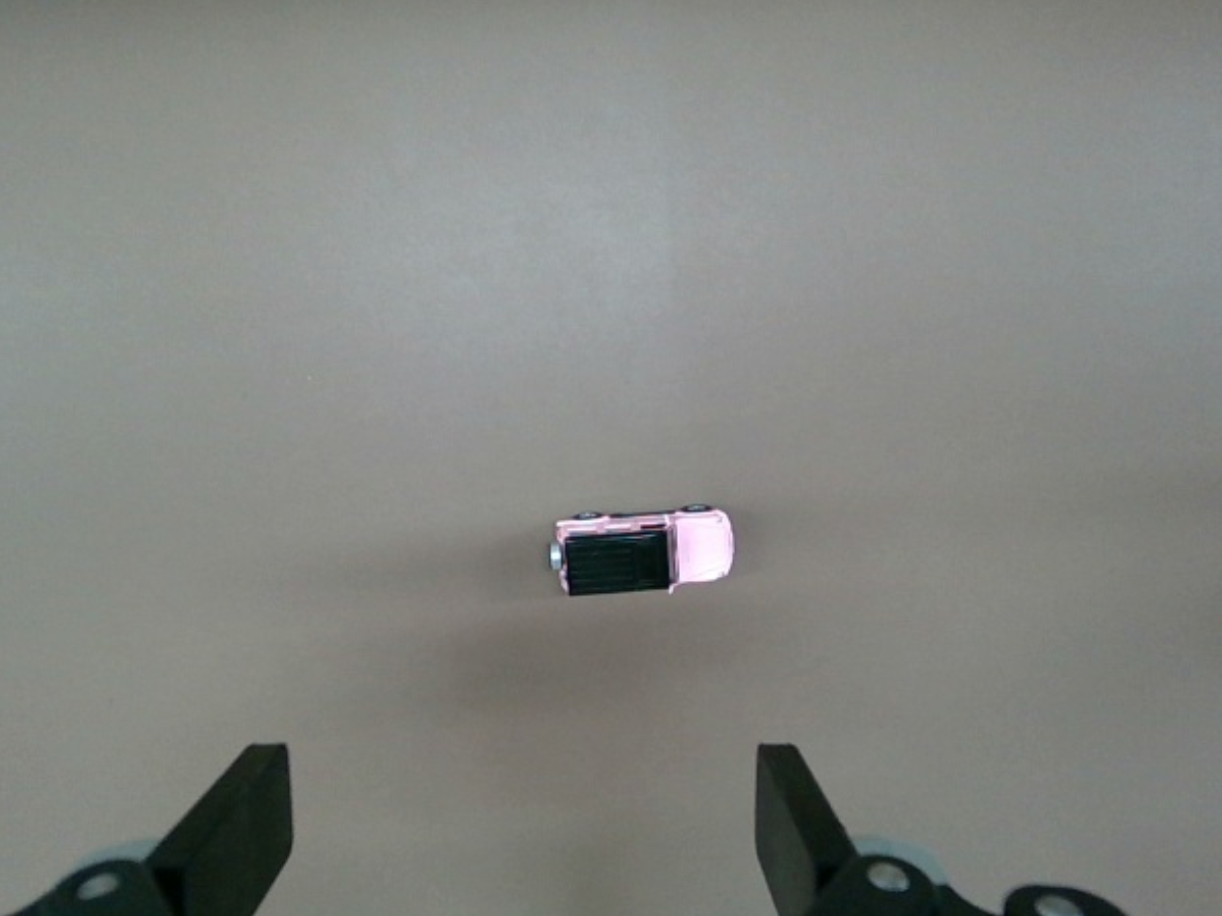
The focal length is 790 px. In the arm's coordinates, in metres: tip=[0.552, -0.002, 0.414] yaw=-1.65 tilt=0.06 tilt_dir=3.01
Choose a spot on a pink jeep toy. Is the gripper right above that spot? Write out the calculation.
Pink jeep toy: pixel (641, 555)
Going straight down, the gripper lands at: (563, 458)
Offset right in the picture ≈ 0.052 m
Offset up in the picture ≈ -0.062 m
Picture right, in the arm's axes = (cos(yaw), sin(yaw)) = (cos(-1.65), sin(-1.65)) = (-0.079, -0.997)
Picture up, in the arm's axes = (-sin(yaw), cos(yaw)) = (0.997, -0.079)
Move = offset right * picture right + offset up * picture up = 0.052 * (-0.079, -0.997) + (-0.062) * (0.997, -0.079) = (-0.066, -0.047) m
New position = tip + move = (0.552, -0.002) + (-0.066, -0.047) = (0.486, -0.049) m
Distance to move = sqrt((-0.066)^2 + (-0.047)^2) = 0.081 m
Lined up (within 0.02 m)? 0.081 >= 0.02, so no
